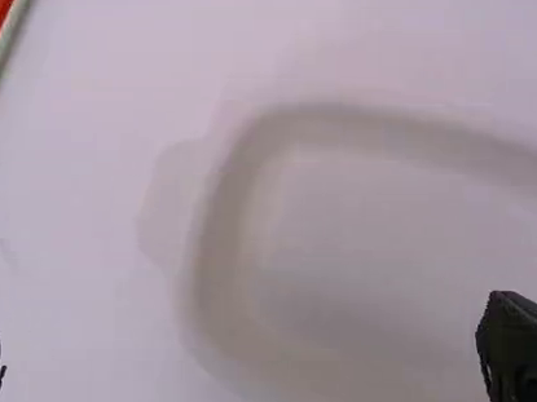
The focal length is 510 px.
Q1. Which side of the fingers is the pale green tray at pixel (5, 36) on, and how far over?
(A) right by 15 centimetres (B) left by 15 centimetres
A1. (B)

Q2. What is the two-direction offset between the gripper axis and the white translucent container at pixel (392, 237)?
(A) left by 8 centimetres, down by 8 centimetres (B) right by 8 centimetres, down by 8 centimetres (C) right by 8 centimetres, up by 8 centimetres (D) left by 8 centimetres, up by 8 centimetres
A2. (B)

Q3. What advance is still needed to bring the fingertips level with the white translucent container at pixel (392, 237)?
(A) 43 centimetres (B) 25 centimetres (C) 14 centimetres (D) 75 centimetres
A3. (C)

